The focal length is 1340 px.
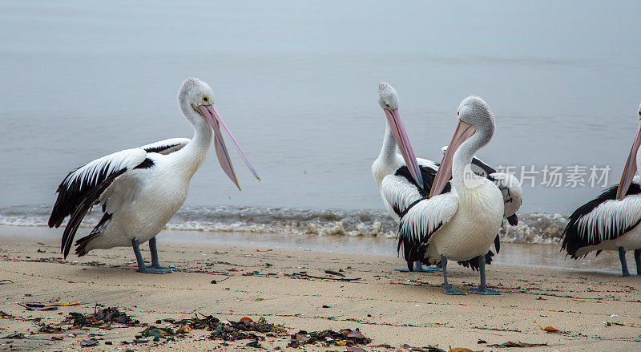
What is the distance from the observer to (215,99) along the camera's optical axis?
36.3 metres

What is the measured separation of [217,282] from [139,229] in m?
1.00

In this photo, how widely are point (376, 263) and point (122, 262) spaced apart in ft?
8.06

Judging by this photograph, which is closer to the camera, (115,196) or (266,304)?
(266,304)

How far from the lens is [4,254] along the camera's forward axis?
11.8m

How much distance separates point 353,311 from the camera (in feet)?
26.6

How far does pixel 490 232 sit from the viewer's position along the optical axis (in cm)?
926

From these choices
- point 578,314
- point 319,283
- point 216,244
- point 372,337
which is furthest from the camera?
point 216,244

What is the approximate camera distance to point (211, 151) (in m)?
27.2

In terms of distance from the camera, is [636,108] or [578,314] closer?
[578,314]

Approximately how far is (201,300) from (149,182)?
194 centimetres

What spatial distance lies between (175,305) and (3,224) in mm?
8982

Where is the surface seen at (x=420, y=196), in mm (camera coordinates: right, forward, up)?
(849, 11391, -177)

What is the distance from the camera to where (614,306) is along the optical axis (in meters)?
8.98

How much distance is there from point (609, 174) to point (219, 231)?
7123 mm

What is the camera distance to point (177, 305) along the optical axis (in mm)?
8430

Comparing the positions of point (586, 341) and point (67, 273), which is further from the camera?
point (67, 273)

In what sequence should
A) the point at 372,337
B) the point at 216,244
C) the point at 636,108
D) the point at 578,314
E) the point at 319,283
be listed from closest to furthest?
the point at 372,337
the point at 578,314
the point at 319,283
the point at 216,244
the point at 636,108

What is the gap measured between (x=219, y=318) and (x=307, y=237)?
27.4 ft

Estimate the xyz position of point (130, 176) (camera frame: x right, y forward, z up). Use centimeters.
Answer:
(-145, 1020, 0)

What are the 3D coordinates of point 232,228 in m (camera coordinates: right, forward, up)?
(-1.09, 16.69, -0.66)

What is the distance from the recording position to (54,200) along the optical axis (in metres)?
18.8

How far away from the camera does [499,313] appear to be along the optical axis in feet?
27.1
